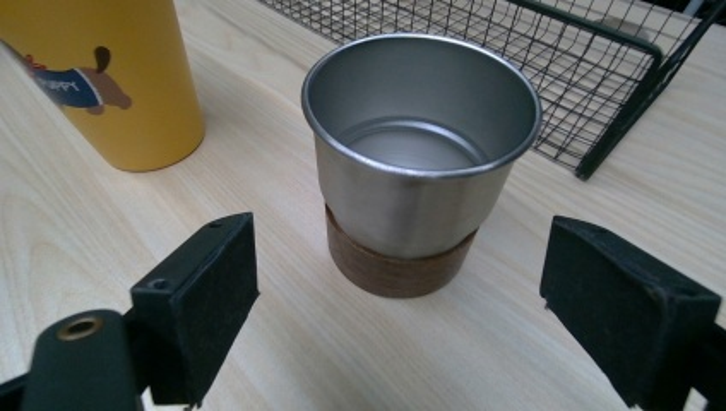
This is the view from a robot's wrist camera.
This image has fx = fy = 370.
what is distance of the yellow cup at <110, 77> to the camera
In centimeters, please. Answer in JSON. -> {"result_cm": 16.1}
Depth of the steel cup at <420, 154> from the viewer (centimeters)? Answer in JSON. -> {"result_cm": 16.0}
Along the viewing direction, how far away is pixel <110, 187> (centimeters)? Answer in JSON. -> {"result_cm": 20.2}
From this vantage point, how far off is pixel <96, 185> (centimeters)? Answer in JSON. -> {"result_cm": 20.3}
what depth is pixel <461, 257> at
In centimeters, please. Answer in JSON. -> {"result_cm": 15.8}
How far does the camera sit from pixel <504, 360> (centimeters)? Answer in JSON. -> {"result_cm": 15.1}
